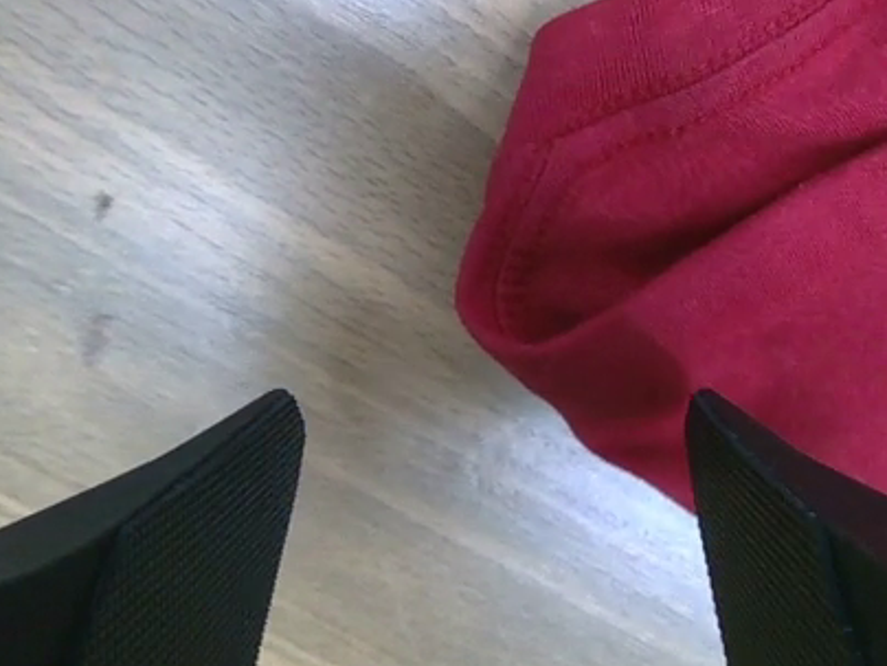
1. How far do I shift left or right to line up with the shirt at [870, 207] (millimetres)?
To be in line with the shirt at [870, 207], the fingertips should slide 69 millimetres to the right.
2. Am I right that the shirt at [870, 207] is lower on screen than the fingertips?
No.
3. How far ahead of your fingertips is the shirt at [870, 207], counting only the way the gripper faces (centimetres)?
Ignoring sideways offset, the shirt at [870, 207] is ahead of the fingertips along the gripper's pointing direction by 3.1 centimetres.
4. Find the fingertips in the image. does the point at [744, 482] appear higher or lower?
In the image, the point at [744, 482] appears lower than the fingertips.
